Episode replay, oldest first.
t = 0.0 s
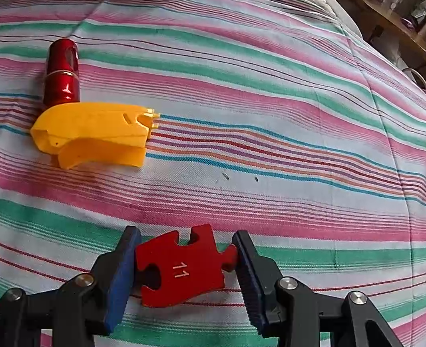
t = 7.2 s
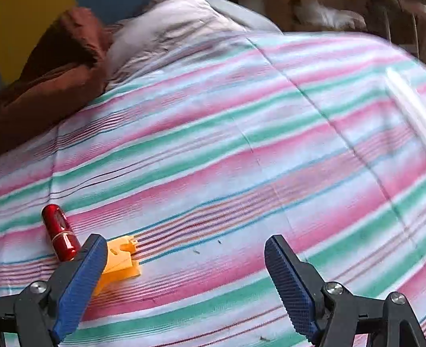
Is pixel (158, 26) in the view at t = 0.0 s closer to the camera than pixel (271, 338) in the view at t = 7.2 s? no
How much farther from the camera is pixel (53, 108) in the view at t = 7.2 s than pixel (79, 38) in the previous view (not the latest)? 12.2 centimeters
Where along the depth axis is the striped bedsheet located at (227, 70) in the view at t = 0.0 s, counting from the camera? 18.9 centimeters
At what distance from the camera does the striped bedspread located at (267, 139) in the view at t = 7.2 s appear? 24.7 centimeters
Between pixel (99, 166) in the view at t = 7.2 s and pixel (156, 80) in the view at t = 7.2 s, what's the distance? 16.9 centimeters
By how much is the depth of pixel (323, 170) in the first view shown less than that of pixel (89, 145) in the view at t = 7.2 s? 11.6 centimeters
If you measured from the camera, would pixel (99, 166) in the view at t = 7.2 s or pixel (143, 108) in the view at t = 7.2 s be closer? pixel (99, 166) in the view at t = 7.2 s
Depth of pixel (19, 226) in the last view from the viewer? 21.8 centimeters
